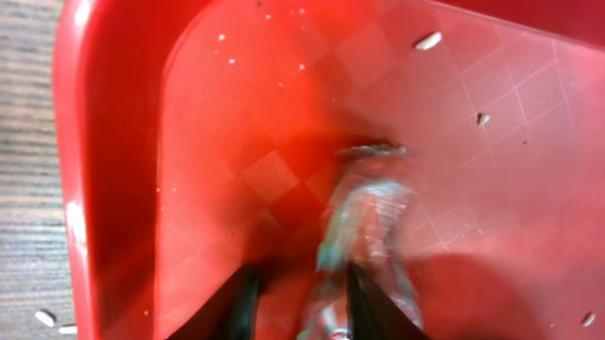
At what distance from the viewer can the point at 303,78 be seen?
0.252 ft

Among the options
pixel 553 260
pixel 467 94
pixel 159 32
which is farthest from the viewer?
pixel 553 260

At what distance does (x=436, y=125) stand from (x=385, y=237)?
0.037 metres

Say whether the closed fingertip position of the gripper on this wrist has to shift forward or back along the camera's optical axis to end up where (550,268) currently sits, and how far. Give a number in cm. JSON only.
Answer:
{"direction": "forward", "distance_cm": 2.5}

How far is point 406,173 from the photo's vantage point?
0.302ft

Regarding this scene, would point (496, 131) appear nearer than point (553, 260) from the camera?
Yes

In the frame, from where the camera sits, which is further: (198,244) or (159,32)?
(198,244)

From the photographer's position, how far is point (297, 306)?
0.106 metres

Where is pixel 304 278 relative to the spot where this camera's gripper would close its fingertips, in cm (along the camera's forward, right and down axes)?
(0.6, 0.2, 0.2)

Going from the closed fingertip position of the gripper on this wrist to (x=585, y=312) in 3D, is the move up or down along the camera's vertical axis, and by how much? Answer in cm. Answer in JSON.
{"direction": "down", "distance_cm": 2.9}

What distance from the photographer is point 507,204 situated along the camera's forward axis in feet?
0.341

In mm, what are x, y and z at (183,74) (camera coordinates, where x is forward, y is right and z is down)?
(72, -28, -23)

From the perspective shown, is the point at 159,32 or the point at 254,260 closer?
the point at 159,32

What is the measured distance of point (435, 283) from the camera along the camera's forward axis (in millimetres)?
113

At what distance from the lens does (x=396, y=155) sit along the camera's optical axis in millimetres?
89

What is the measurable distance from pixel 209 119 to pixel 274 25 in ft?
0.090

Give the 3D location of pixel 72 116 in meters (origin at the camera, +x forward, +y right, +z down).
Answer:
(0.057, -0.043, -0.010)

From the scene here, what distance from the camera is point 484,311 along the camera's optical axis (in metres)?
0.124

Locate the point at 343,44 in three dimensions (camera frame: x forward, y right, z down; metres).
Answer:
(0.075, 0.010, -0.031)

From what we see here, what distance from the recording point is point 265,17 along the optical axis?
70mm

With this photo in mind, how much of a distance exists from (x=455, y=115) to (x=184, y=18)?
7.4cm

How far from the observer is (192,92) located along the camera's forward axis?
7.4 centimetres

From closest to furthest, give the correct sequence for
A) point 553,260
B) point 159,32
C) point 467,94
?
point 159,32, point 467,94, point 553,260

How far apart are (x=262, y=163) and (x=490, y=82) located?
67mm

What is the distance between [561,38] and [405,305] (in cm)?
9.1

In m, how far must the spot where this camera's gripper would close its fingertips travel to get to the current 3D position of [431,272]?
0.050
